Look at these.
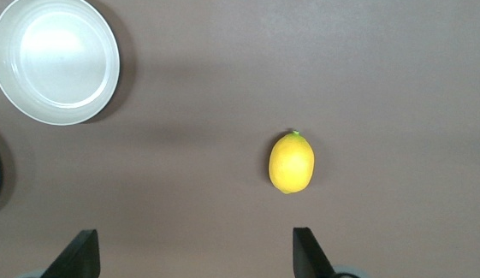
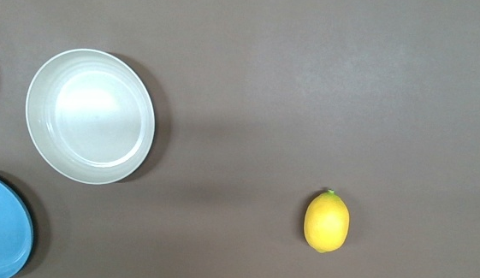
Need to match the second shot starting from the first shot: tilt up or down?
up
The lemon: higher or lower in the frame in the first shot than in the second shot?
higher
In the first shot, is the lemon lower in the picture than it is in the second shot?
no
